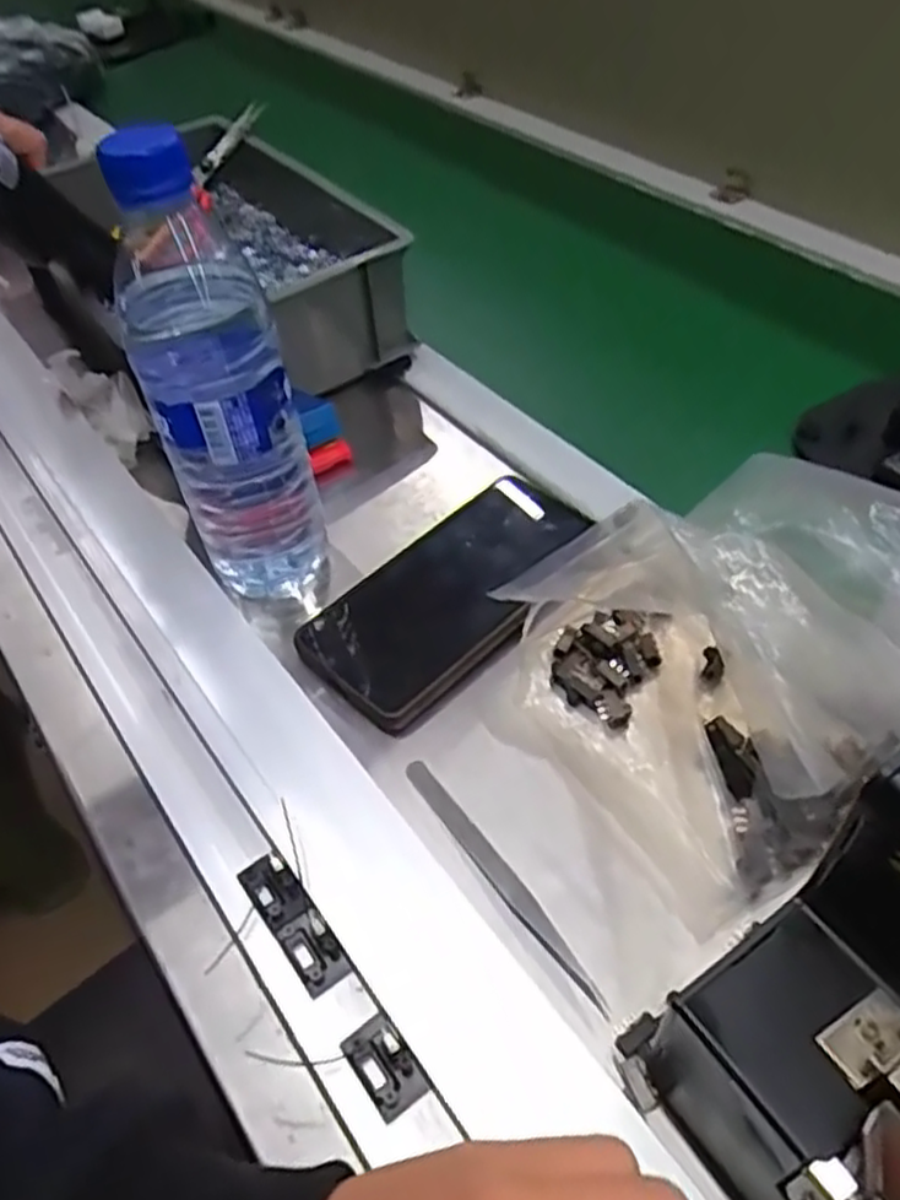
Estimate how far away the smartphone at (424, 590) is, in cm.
45.1
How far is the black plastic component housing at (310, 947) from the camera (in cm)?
31.2
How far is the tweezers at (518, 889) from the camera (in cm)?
35.5
